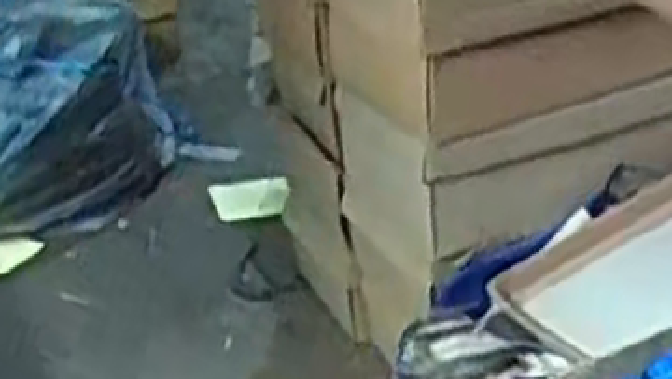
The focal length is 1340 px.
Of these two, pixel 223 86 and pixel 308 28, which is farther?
pixel 223 86

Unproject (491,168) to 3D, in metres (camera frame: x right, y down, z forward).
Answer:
(0.132, -0.017, 1.134)

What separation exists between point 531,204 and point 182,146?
0.67m

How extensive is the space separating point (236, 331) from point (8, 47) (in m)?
0.47

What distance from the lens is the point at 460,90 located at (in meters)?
1.08

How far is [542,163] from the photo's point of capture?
45.15 inches

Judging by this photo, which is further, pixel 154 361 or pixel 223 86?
pixel 223 86

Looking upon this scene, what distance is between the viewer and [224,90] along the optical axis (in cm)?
191.7

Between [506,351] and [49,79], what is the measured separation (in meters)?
0.72

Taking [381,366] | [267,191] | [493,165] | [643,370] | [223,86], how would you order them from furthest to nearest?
[223,86]
[267,191]
[381,366]
[493,165]
[643,370]

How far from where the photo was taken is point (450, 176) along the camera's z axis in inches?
43.16

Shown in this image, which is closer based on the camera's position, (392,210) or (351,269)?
(392,210)

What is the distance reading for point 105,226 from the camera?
157.6 centimetres

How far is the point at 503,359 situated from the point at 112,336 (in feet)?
1.58

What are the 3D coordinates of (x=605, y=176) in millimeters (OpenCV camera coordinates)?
(236, -12, 1175)

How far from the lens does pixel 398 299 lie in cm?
126.6

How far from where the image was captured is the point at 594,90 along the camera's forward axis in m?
1.08

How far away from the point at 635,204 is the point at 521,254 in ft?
0.41

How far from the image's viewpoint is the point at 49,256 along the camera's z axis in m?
1.55

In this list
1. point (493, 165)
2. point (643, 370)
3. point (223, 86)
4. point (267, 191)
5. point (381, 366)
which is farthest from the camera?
point (223, 86)

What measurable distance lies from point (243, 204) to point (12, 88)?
303 millimetres

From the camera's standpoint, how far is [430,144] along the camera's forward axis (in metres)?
1.08

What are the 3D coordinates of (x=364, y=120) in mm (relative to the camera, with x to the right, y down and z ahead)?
(24, -58, 1122)
